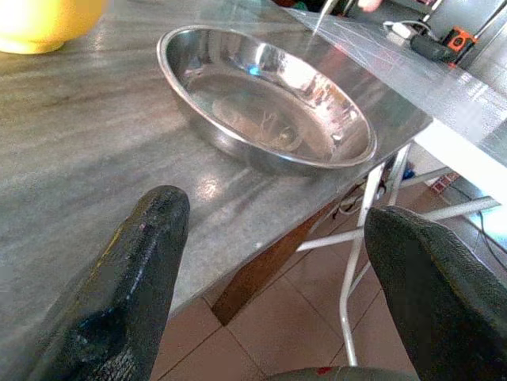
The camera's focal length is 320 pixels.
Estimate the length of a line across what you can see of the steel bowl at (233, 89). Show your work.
Real size ≈ 14.2 cm
Endpoints: (158, 52), (368, 158)
Size in the image = √((368 − 158)² + (158 − 52)²) = 235 px
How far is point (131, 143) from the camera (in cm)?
16.8
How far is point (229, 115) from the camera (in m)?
0.221
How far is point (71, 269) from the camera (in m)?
0.114
